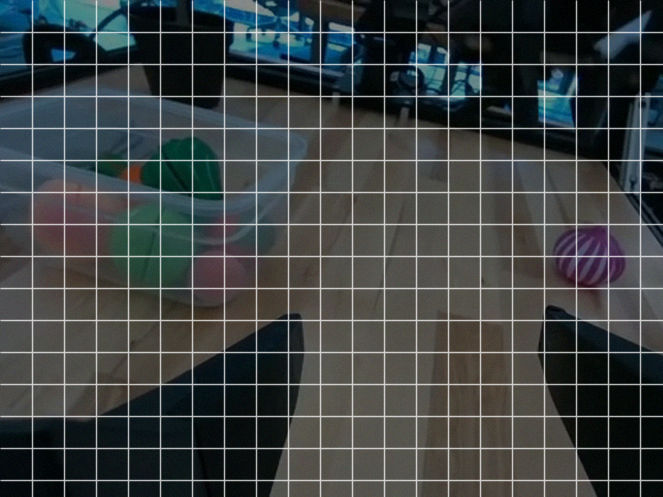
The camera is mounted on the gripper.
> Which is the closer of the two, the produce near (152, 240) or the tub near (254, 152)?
the produce
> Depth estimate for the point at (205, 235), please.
24 centimetres
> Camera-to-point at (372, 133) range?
60 centimetres
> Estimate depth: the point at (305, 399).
24 centimetres
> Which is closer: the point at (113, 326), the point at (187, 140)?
the point at (113, 326)
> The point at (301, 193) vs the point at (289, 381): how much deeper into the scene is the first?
34 centimetres
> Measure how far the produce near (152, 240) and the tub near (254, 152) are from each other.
11 centimetres
